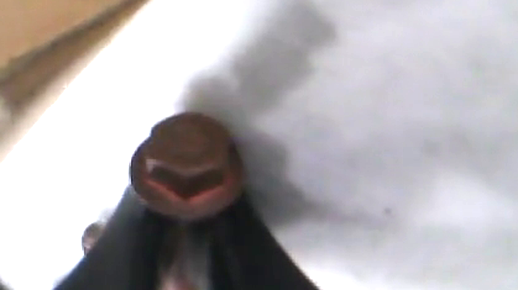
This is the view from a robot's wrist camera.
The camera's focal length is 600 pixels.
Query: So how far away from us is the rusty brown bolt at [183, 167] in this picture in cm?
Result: 10.0
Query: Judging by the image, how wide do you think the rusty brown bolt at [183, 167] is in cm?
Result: 1.9
